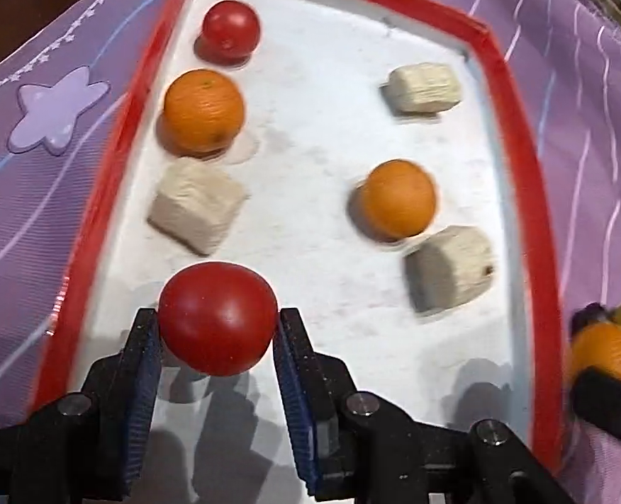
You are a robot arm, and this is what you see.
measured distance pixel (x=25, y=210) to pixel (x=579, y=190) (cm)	34.0
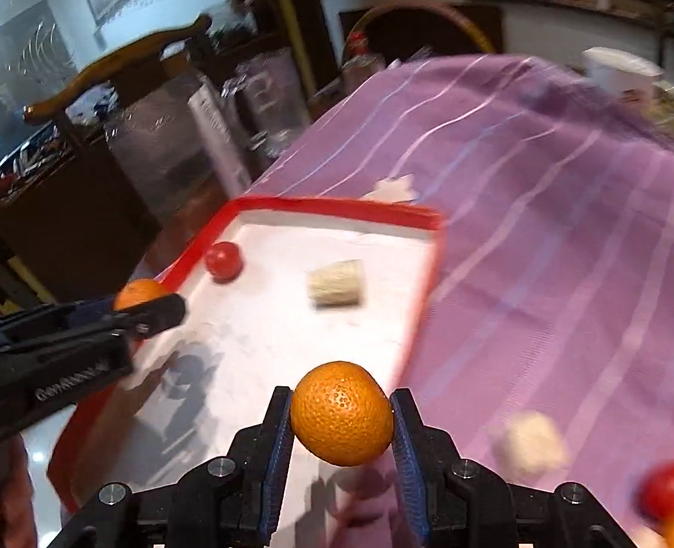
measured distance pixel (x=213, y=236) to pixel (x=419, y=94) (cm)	28.2
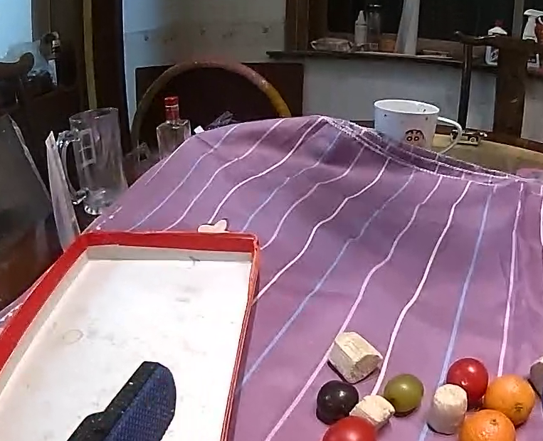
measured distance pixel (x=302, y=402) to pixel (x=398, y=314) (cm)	11.8
